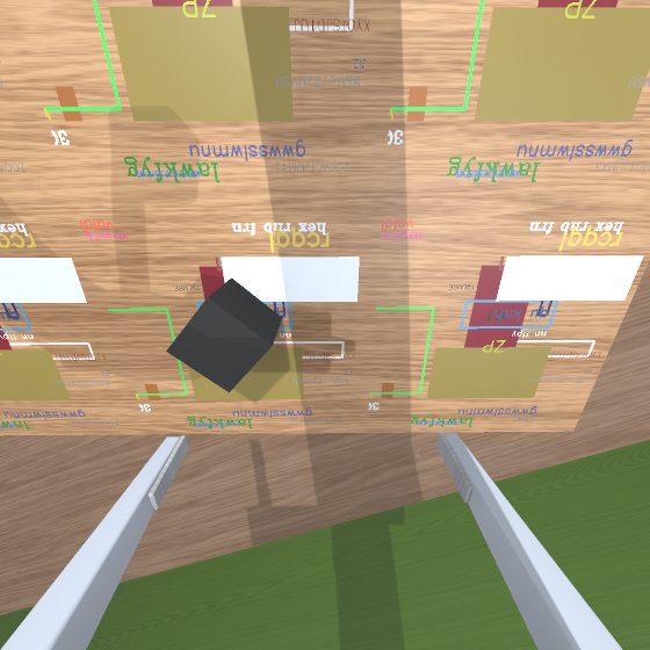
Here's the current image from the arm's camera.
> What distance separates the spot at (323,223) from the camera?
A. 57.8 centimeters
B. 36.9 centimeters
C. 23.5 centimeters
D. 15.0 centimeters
D.
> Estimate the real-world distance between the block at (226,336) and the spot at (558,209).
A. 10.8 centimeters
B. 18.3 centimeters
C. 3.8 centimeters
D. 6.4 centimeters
B.
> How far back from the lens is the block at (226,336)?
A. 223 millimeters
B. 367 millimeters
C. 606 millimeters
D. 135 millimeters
D.
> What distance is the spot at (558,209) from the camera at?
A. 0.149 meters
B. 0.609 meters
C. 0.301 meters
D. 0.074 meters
A.
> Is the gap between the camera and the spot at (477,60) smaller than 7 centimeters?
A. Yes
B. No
B.
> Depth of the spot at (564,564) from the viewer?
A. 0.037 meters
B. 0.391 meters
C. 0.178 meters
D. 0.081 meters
B.
